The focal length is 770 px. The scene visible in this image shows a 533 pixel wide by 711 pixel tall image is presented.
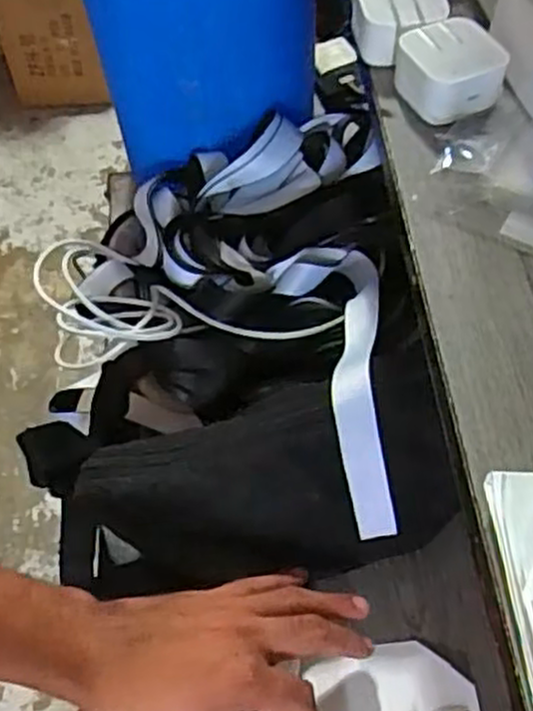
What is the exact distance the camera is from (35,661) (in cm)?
39.5

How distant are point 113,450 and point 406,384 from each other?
197mm

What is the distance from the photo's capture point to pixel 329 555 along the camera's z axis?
53.1 cm

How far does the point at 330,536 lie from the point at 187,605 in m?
0.11

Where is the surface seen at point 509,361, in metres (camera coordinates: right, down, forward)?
(0.101, 0.003, 0.319)

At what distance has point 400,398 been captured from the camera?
486mm

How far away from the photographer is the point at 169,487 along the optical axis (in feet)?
1.63

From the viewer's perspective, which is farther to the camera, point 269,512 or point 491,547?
point 269,512

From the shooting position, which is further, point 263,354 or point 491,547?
point 263,354

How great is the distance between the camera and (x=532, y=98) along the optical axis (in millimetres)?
381

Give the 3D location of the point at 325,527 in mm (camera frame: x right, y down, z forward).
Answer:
(39, 114, 505)

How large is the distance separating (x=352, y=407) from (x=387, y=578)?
14.9 cm

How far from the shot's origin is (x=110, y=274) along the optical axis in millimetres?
637

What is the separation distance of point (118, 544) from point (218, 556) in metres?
0.09

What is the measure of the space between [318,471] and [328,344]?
0.356 feet

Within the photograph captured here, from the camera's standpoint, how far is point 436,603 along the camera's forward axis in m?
0.54

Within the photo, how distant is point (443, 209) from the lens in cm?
36.3

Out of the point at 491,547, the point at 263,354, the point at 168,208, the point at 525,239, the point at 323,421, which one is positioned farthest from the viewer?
the point at 168,208

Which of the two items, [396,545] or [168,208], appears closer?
[396,545]

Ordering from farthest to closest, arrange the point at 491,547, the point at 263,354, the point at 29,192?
the point at 29,192, the point at 263,354, the point at 491,547

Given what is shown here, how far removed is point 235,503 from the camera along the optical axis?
498 millimetres

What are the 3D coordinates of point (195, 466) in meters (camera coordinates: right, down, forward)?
(-0.047, 0.073, 0.498)

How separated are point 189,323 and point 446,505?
229 mm
